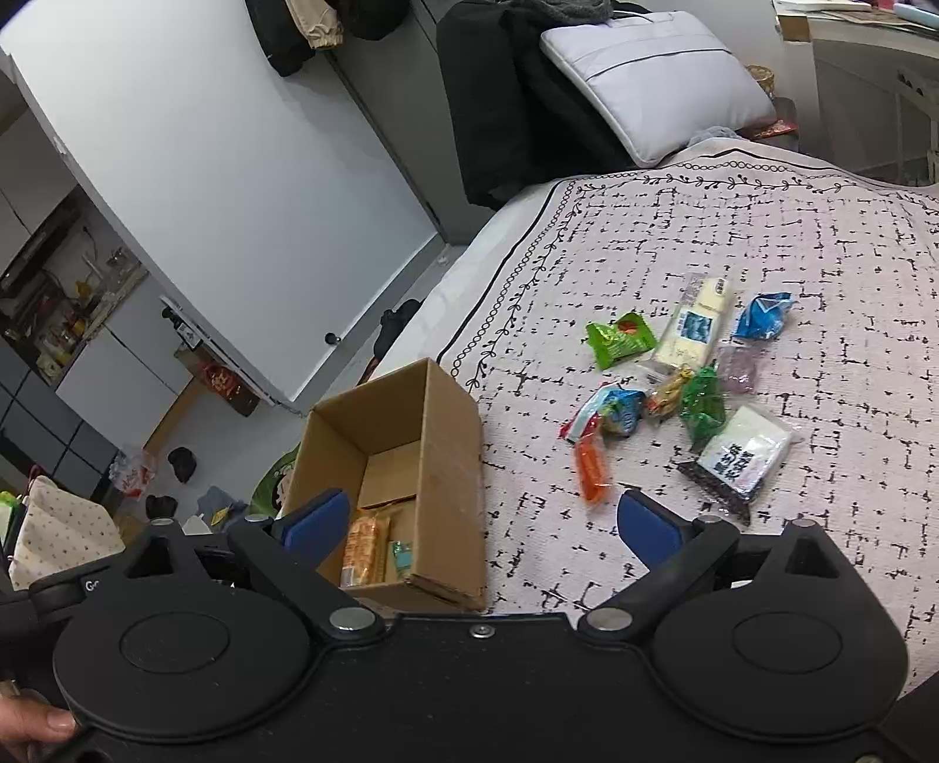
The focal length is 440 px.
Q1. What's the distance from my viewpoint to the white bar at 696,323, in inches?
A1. About 13.7 in.

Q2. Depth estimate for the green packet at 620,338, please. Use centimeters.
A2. About 38.4 cm.

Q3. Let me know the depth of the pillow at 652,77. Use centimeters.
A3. About 52.2 cm.

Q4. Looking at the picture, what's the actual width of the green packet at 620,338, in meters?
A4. About 0.037 m.

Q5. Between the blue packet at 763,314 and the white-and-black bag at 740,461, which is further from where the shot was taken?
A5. The blue packet.

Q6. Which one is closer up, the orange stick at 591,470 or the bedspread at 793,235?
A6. The orange stick.

